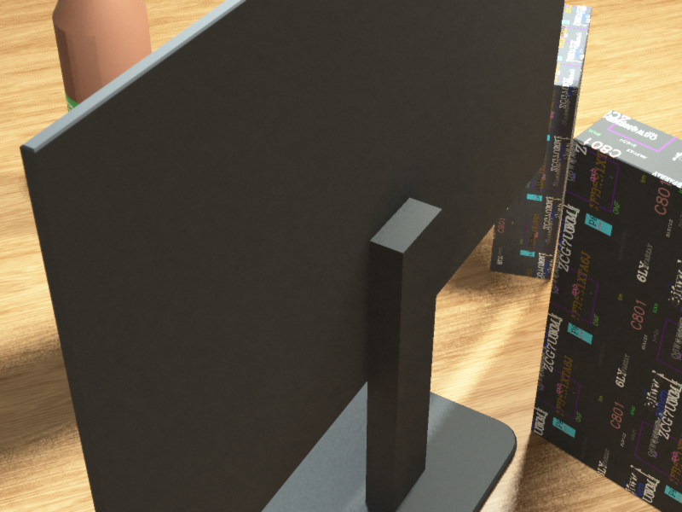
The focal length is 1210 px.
please estimate depth for pixel (405, 72)
A) 359 mm
B) 1609 mm
C) 3407 mm
D) 760 mm
D)
What's the camera's distance to pixel (579, 353)?
A) 623 mm
B) 951 mm
B)
Pixel (430, 356) — depth?
A) 1880 mm
B) 909 mm
C) 213 mm
D) 440 mm
B)
Need depth of pixel (66, 245) from the camera.
A) 1294 mm
B) 513 mm
C) 323 mm
D) 815 mm
B)
Length of the straight line joining pixel (384, 478) and pixel (579, 353)?
A) 181 mm
B) 265 mm
C) 124 mm
A)
Need depth of pixel (543, 218) from the camera.
A) 1149 mm
B) 577 mm
A)
